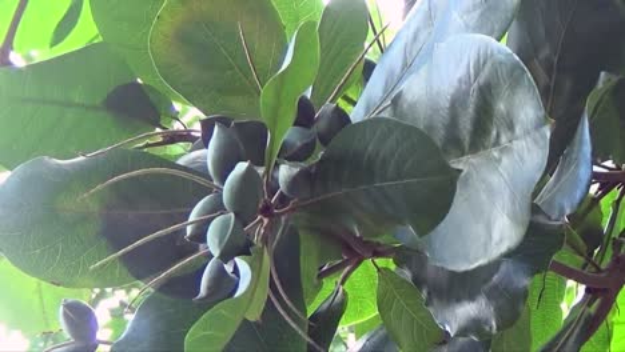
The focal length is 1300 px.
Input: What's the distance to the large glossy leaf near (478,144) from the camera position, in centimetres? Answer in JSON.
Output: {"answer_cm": 103}
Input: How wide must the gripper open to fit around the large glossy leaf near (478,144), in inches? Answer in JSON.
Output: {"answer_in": 4}
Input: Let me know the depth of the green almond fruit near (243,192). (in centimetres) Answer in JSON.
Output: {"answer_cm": 101}
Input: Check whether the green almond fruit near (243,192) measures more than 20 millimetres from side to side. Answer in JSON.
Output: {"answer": true}
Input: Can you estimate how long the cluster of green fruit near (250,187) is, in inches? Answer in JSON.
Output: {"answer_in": 7}
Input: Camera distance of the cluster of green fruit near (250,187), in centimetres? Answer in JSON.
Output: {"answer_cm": 101}
